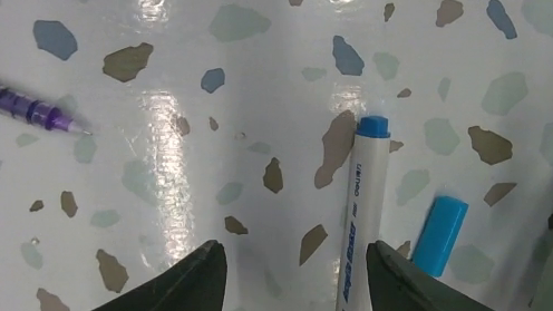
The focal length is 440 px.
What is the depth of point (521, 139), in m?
0.170
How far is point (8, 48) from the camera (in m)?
0.154
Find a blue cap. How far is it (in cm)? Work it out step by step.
Pixel: (447, 214)
Endpoints: (423, 229), (453, 241)
Apparent size = √((453 − 423)² + (241 − 229)²) = 32 px
Actual size ≈ 1.2 cm
Depth = focal length × actual size / apparent size = 440 × 1.2 / 32 = 16.5 cm
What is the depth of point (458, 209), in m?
0.167
